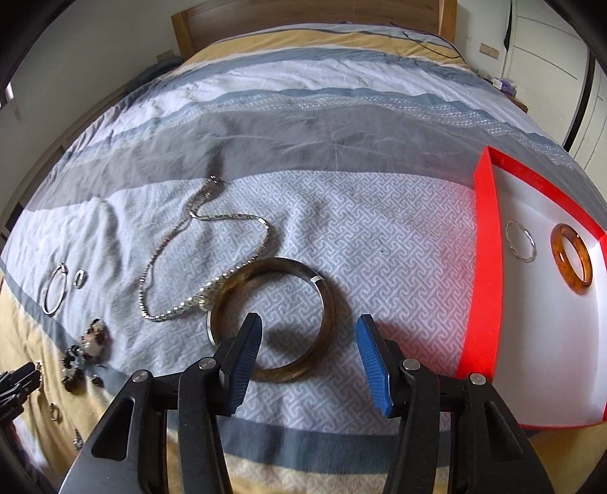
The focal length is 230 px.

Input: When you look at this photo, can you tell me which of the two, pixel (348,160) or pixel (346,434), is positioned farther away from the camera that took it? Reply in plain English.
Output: I'd go with pixel (348,160).
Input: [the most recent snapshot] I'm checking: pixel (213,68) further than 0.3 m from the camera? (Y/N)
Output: Y.
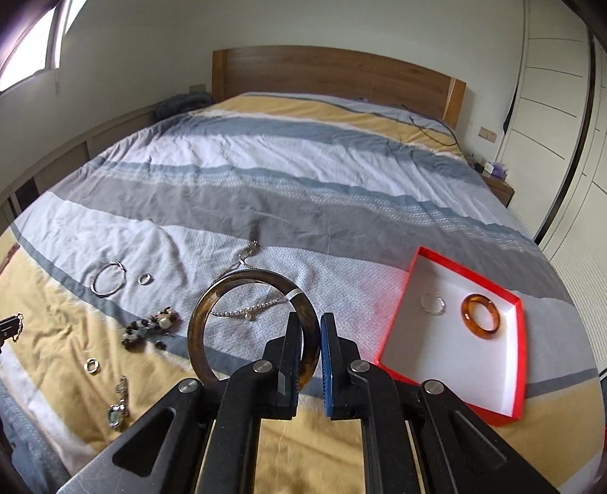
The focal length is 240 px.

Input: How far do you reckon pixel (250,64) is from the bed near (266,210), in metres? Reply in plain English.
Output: About 1.618 m.
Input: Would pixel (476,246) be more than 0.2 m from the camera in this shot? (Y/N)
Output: Y.
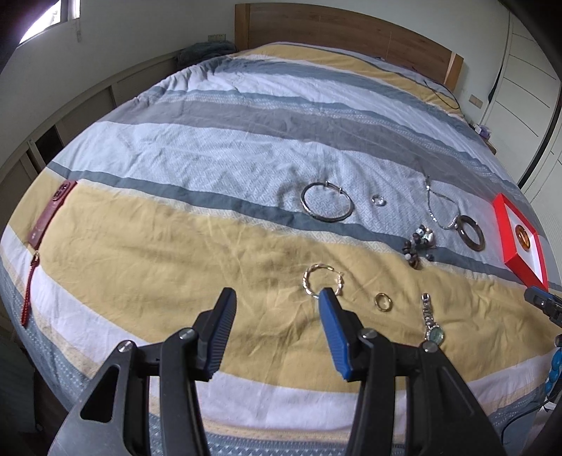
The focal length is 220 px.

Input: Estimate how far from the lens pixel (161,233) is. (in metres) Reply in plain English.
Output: The depth is 0.225 m.
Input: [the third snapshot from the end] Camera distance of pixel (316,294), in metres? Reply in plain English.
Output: Roughly 0.134 m from the viewpoint.
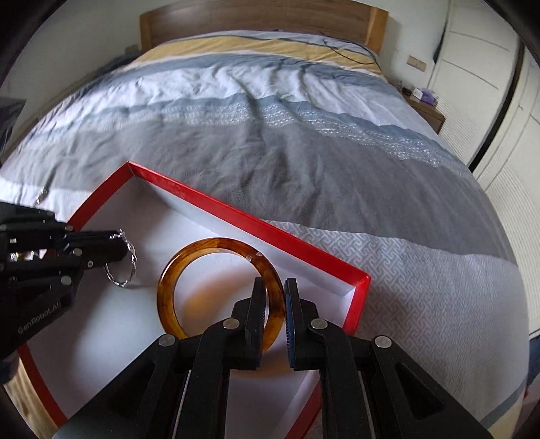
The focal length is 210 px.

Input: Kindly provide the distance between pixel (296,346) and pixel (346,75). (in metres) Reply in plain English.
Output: They're about 0.837 m apart.
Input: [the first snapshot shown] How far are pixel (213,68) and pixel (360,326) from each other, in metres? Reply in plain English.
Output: It comes to 1.022 m.
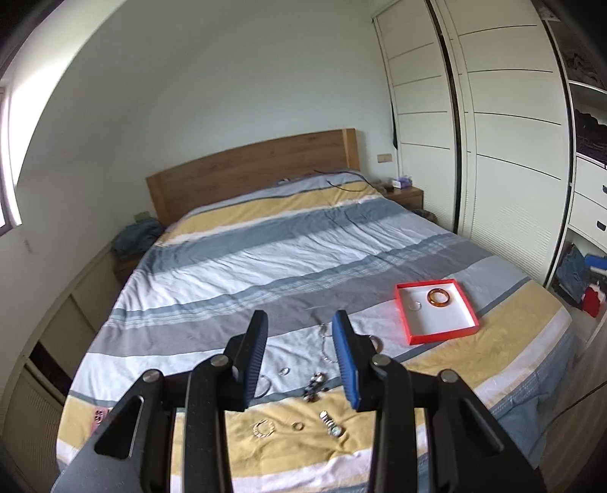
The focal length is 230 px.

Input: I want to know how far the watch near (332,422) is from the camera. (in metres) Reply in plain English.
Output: Estimated at 0.372 m.
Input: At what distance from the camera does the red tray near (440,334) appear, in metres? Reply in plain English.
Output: I'd say 0.467 m.
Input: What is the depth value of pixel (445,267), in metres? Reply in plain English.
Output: I'd estimate 0.719 m.
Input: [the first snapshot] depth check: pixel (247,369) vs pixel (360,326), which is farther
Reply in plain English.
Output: That's pixel (360,326).
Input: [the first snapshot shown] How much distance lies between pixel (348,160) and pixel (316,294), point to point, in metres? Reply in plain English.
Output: approx 0.124 m
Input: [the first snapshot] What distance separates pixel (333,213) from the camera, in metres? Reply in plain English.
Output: About 0.163 m from the camera.
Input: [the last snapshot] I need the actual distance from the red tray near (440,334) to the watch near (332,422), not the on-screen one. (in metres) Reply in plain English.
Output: Approximately 0.325 m.
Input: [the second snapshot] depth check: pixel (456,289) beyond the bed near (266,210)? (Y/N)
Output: N.
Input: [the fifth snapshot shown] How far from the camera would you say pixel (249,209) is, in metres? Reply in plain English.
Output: About 1.529 m.
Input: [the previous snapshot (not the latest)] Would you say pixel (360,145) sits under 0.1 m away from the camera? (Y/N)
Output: N.
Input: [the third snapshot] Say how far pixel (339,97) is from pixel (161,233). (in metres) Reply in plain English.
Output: About 0.628 m apart.
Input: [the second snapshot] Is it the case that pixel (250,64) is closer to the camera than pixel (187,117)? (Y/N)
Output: N.
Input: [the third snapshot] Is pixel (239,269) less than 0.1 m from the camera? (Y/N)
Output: N.
